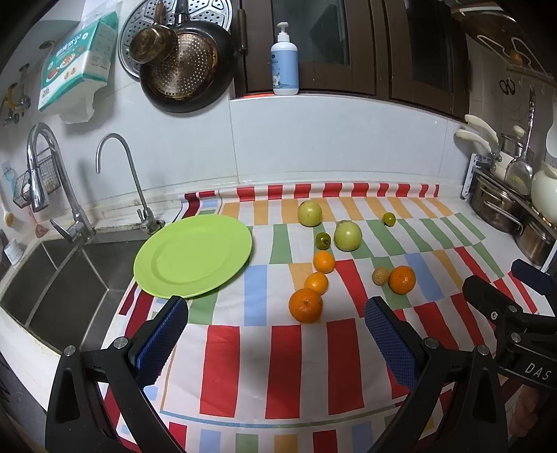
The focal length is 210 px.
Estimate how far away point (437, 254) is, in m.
0.324
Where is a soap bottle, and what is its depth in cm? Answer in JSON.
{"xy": [287, 77], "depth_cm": 37.3}
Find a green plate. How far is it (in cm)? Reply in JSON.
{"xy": [196, 253], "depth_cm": 36.3}
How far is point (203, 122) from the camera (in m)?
0.419
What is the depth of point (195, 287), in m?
0.286
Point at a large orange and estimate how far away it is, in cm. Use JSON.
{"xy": [304, 304], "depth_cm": 23.5}
